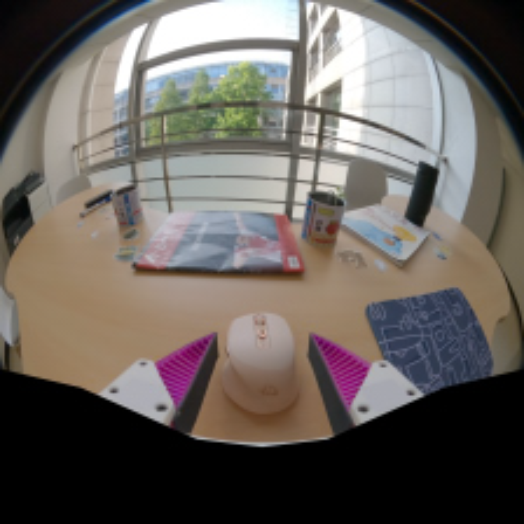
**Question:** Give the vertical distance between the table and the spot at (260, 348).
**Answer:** 4.3 centimetres

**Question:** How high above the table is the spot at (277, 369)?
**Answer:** 3.9 centimetres

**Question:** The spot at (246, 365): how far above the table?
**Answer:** 4.3 centimetres

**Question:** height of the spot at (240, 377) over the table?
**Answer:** 3.4 centimetres

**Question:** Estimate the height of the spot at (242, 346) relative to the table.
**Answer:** 4.3 centimetres

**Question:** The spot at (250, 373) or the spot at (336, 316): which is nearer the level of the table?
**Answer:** The spot at (336, 316)

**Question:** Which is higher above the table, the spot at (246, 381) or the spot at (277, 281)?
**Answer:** The spot at (246, 381)

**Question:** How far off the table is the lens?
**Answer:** 20.7 centimetres

